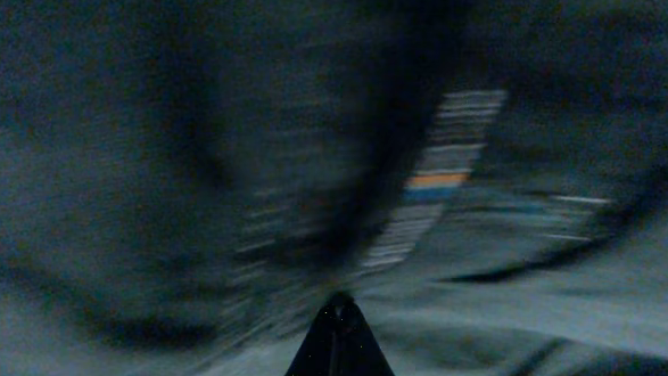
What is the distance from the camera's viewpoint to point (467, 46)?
72mm

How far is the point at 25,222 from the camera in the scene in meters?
0.083

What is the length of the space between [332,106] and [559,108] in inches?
2.07

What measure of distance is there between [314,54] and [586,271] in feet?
0.389

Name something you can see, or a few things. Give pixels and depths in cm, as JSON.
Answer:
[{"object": "striped label", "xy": [445, 181], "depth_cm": 9.3}]

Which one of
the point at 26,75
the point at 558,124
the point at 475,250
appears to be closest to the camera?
the point at 26,75

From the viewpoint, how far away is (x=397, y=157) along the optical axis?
0.086 m

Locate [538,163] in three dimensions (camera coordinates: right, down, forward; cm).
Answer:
(5.3, -0.6, 9.3)

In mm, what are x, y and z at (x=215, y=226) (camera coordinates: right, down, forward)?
(-29, 9, 92)

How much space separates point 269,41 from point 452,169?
0.171 ft

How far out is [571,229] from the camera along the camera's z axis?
11.0 cm

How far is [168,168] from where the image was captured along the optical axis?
8.0 centimetres

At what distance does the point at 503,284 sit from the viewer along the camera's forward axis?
0.404ft

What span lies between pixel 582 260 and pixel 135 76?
13.6 cm

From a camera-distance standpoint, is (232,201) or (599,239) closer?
(232,201)

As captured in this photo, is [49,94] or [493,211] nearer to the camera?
[49,94]

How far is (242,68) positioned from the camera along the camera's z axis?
0.069 meters

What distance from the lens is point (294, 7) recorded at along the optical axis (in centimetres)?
6.3
